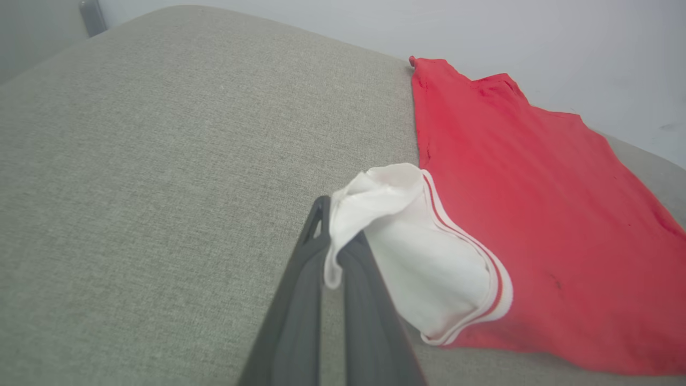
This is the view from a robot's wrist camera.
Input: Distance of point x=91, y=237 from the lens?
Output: Point x=91, y=237 sits about 15.3 cm away.
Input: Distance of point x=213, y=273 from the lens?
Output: Point x=213, y=273 sits about 15.9 cm away.
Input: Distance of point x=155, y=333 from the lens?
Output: Point x=155, y=333 sits about 13.8 cm away.
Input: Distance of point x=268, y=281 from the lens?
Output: Point x=268, y=281 sits about 16.3 cm away.
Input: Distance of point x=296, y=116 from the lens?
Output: Point x=296, y=116 sits about 25.4 cm away.
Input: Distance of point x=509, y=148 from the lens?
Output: Point x=509, y=148 sits about 30.2 cm away.
